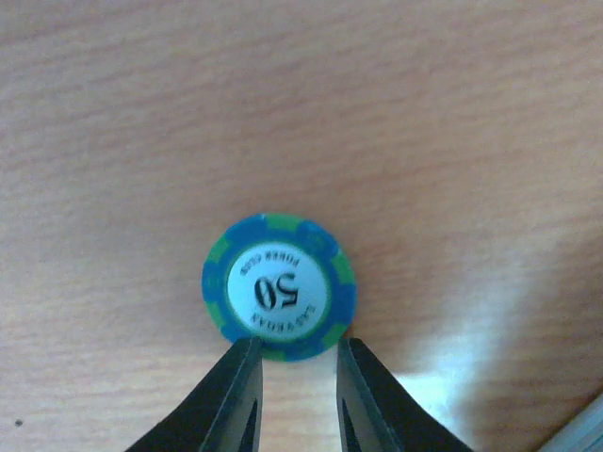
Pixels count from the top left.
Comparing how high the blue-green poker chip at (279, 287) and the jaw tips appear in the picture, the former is higher.
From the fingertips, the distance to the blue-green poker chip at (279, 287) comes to 2.0 cm.
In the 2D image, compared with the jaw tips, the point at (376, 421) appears lower.
